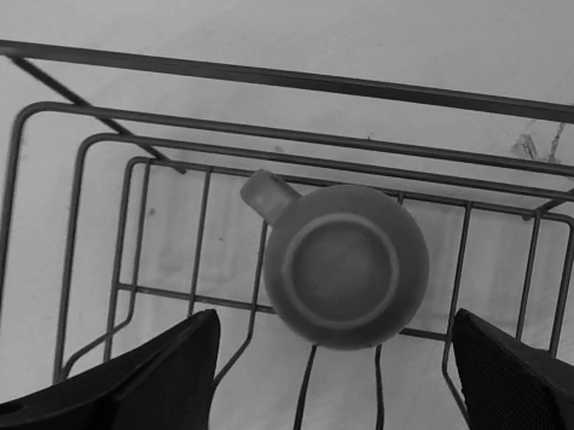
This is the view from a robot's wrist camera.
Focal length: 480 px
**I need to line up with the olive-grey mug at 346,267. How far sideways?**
right 0.004 meters

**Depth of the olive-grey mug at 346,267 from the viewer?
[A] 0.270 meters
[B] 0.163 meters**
B

